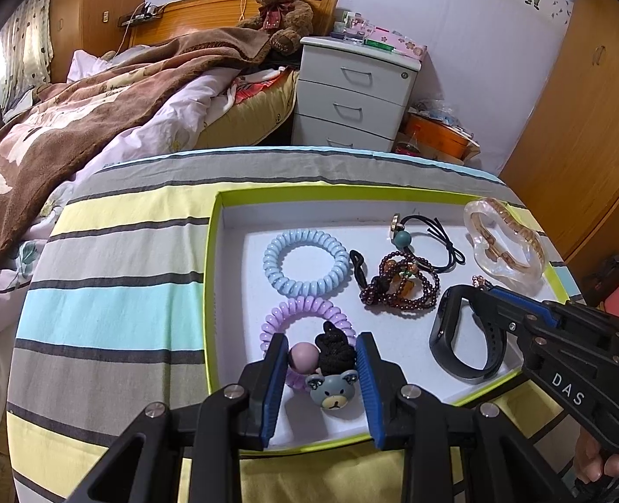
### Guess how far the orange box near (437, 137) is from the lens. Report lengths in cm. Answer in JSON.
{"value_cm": 97.8}

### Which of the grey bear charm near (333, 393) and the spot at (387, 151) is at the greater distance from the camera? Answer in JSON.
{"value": "spot at (387, 151)"}

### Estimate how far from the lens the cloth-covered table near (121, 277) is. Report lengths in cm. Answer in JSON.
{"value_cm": 15.0}

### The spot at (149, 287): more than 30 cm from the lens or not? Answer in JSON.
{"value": false}

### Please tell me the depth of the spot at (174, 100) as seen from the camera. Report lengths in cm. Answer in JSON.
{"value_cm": 45.9}

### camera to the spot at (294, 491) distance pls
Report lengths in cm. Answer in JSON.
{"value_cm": 8.8}

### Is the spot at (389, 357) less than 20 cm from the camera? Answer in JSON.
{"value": true}

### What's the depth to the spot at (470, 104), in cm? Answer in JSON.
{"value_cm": 98.1}

